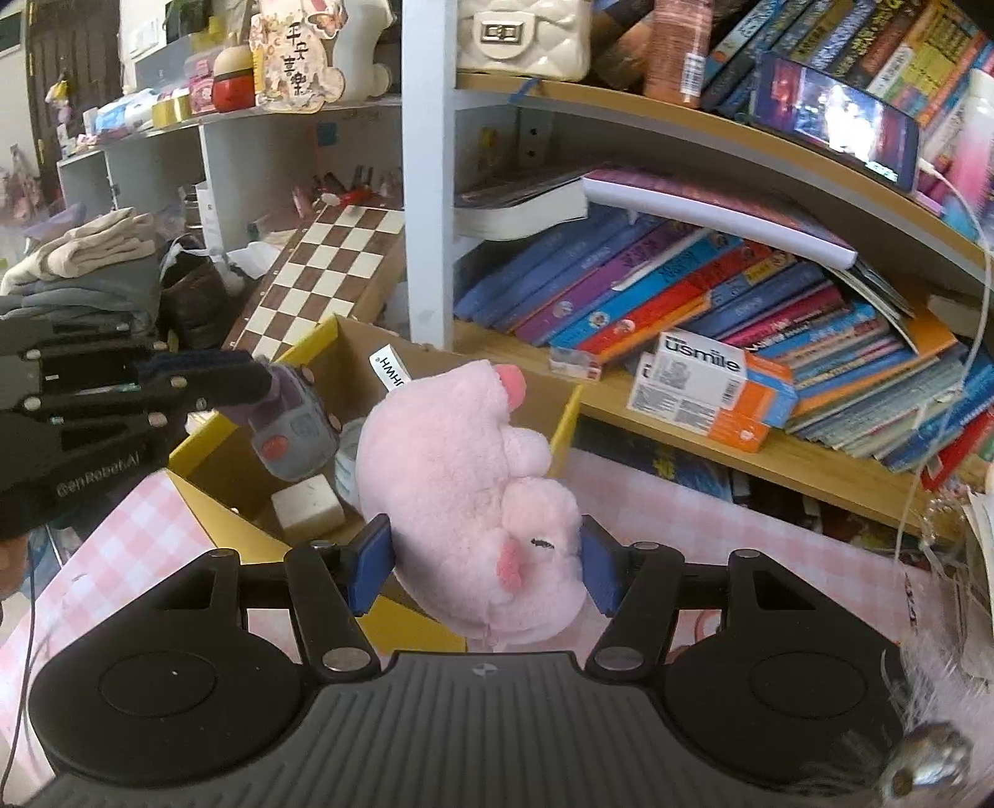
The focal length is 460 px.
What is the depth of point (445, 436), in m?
0.139
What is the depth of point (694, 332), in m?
0.422
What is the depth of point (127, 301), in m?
0.381
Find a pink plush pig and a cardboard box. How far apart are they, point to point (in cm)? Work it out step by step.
Pink plush pig: pixel (473, 498), depth ≈ 12.8 cm
Cardboard box: pixel (563, 429), depth ≈ 31.5 cm
Gap across the image ≈ 6.0 cm
Depth gap = 31.5 − 12.8 = 18.7 cm
Total distance = √(gap across the image² + depth gap²) = √(6.0² + 18.7²) = 19.6 cm
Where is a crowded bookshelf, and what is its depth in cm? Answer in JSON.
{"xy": [715, 311], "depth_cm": 40.2}
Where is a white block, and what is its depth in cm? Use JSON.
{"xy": [308, 507], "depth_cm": 35.5}
